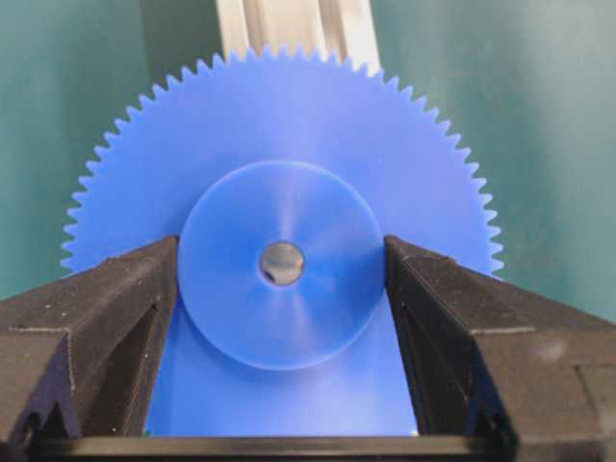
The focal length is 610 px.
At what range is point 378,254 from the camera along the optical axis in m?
0.16

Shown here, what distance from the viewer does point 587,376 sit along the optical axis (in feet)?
0.29

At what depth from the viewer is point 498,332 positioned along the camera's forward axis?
9.8cm

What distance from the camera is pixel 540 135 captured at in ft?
0.75

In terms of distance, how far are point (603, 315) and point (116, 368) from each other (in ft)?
0.55

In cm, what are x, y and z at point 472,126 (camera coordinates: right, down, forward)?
(6.7, -3.9, 23.5)

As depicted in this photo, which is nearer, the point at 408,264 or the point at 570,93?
the point at 408,264

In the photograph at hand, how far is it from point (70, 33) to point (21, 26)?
24 mm

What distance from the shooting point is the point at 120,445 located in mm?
83

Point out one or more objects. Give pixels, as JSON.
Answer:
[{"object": "gear", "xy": [278, 115]}]

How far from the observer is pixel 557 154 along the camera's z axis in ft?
0.74

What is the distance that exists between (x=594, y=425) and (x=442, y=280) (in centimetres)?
4.9

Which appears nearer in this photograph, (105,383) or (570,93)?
(105,383)

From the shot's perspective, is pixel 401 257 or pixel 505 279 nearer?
pixel 401 257

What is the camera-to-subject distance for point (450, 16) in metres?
0.24

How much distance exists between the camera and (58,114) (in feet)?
0.86

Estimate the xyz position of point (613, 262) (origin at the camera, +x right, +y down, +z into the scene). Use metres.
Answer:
(0.112, 0.013, 0.216)
